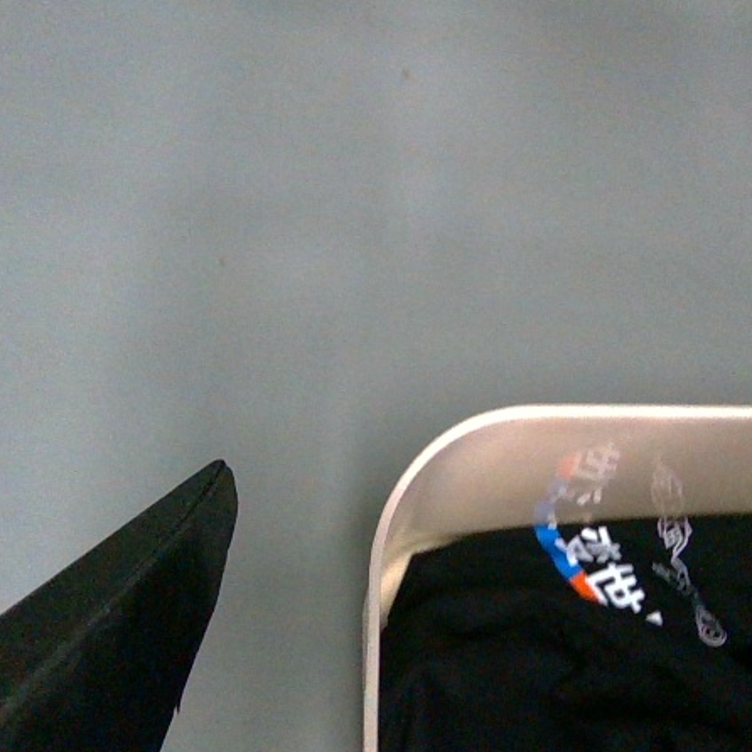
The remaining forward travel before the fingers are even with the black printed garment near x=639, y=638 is 18 centimetres.
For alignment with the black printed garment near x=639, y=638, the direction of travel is right.
